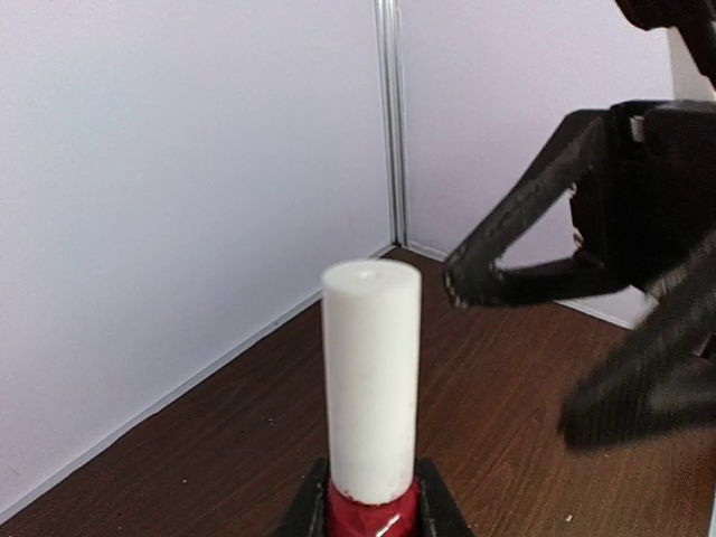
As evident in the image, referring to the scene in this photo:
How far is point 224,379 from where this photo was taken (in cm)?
53.3

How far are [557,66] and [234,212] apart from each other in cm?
56.1

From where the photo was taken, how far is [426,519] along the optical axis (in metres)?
0.063

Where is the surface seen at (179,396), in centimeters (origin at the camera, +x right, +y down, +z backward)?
(-28.6, 17.7, -50.6)

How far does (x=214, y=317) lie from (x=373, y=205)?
1.313ft

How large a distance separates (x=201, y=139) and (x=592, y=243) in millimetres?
498

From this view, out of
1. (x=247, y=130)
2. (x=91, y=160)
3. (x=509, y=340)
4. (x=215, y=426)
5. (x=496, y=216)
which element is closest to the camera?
(x=496, y=216)

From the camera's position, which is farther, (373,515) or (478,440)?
(478,440)

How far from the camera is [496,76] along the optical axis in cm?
56.4

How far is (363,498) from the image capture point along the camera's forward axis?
0.209 ft

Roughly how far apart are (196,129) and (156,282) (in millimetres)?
219

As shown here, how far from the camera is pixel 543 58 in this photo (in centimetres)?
49.3

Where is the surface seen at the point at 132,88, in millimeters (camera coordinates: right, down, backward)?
(-292, -237, -364)

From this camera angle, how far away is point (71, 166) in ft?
1.106

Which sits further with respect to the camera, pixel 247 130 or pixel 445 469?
pixel 247 130

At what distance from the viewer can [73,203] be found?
0.352 metres

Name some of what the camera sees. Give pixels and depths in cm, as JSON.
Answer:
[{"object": "white cap", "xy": [371, 379], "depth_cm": 5.6}, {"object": "small red bottle", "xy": [371, 512], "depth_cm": 6.4}]

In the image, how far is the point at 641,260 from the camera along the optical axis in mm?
114
